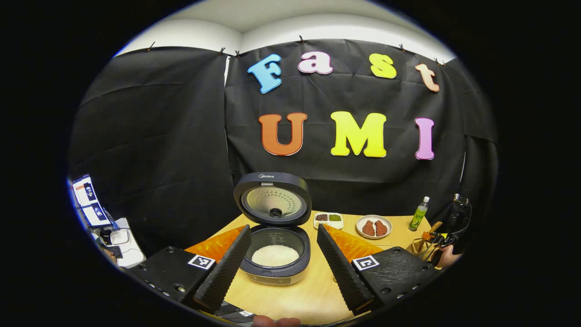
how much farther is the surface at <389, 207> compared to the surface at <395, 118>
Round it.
0.11m.
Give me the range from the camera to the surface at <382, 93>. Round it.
0.61m.
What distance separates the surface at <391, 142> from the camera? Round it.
0.67m.
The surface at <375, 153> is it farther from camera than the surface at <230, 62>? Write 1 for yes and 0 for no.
0
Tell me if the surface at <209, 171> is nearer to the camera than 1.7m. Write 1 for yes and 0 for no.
1
